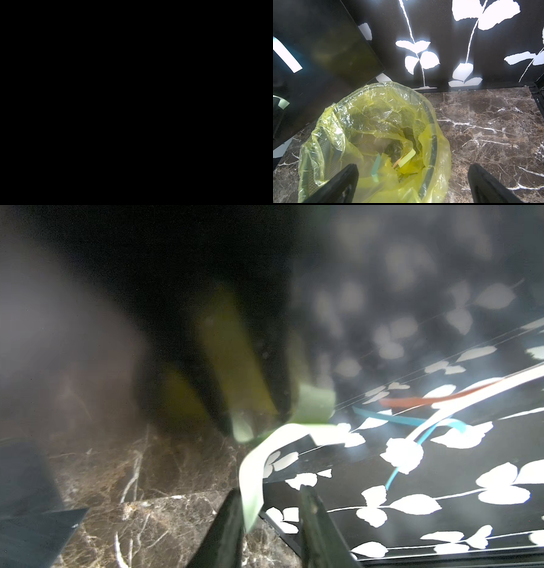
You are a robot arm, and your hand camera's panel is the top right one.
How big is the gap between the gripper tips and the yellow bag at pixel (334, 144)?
approximately 8.5 inches
